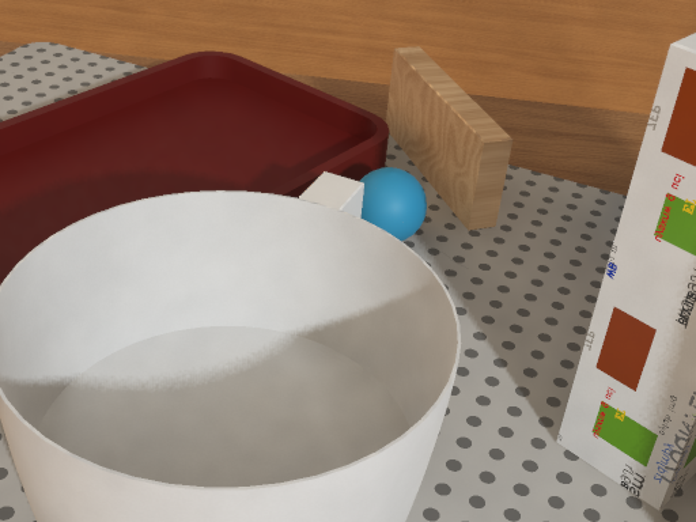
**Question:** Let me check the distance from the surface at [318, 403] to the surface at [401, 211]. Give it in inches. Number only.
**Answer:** 5.1

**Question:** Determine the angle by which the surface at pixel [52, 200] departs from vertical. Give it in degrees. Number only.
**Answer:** 90

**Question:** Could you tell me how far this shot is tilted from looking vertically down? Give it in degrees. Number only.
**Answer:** 55

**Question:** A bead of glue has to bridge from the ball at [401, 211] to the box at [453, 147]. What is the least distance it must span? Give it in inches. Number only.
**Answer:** 1.1

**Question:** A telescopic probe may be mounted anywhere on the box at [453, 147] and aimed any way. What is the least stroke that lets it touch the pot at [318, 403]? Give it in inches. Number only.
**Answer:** 5.1

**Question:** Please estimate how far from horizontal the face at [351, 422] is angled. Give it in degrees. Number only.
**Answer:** 0

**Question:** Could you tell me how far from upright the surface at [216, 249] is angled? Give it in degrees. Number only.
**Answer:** 5

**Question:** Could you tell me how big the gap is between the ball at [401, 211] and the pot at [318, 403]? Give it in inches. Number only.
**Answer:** 3.3

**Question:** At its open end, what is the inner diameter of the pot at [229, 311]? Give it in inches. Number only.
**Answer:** 6.3

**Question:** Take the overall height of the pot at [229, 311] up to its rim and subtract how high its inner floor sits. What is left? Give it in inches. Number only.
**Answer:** 2.6

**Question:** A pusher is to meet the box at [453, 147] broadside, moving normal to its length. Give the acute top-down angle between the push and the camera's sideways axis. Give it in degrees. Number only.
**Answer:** 24

